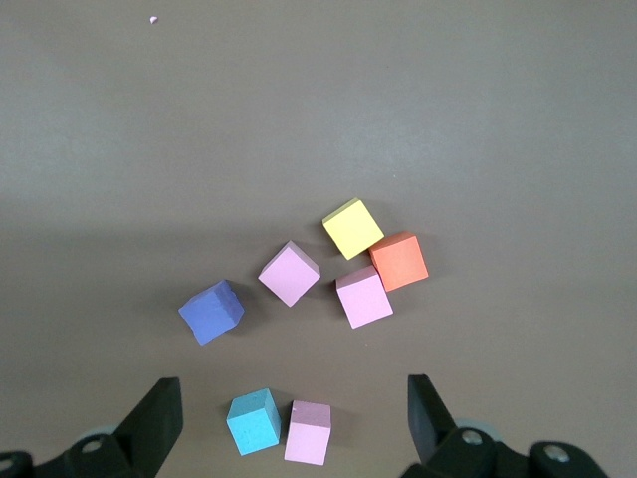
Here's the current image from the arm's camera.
### Does the pink block @ (361, 291) stretch wider than 10 cm? (yes/no)
No.

### For a two-finger grasp, how wide is the purple block @ (215, 311), in centimeters? Answer in a sentence.
The purple block @ (215, 311) measures 7.8 cm across.

